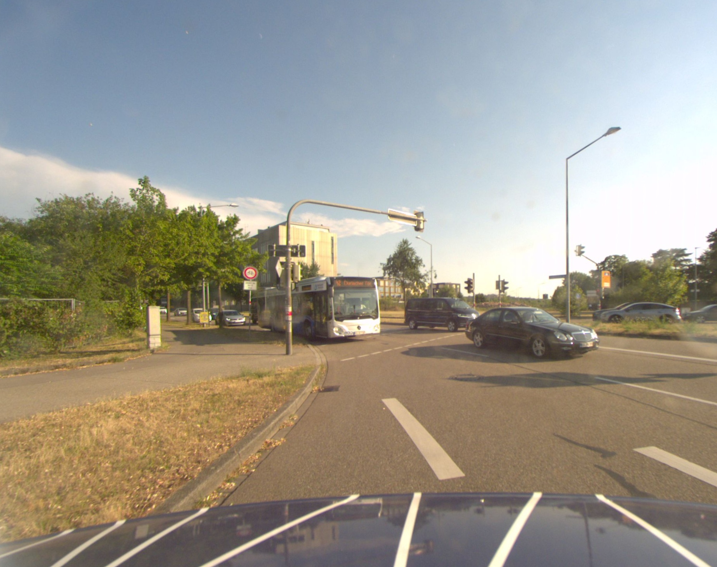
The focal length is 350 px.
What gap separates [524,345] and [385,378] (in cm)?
467

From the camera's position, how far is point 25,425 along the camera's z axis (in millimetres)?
5770

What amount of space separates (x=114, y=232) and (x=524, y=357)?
2221cm

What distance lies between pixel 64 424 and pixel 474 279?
20.2m

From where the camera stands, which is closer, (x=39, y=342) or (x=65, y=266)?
(x=39, y=342)

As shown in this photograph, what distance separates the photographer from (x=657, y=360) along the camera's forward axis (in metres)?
8.49

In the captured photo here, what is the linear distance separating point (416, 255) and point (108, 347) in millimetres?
37252

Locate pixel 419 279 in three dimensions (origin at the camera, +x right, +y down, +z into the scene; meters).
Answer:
(8.60, -0.43, 46.67)

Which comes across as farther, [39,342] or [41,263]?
[41,263]

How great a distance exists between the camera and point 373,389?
284 inches

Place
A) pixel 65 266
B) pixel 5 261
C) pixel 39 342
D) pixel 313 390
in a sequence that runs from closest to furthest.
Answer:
pixel 313 390 → pixel 39 342 → pixel 5 261 → pixel 65 266

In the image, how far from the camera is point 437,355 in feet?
38.2

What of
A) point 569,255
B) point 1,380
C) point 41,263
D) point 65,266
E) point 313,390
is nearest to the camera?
point 313,390

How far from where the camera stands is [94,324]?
1806 cm

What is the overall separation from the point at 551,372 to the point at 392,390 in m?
4.19

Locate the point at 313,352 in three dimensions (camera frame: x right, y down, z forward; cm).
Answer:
(-157, 268, 1396)

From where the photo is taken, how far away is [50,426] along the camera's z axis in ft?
18.5

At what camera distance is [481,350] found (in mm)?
12202

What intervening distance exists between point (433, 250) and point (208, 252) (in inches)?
1125

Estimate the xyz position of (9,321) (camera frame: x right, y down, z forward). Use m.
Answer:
(-10.77, 1.33, 13.32)

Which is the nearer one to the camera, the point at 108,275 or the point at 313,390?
the point at 313,390

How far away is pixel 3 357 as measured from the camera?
12358 mm

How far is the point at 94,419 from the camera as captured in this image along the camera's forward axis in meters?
5.86
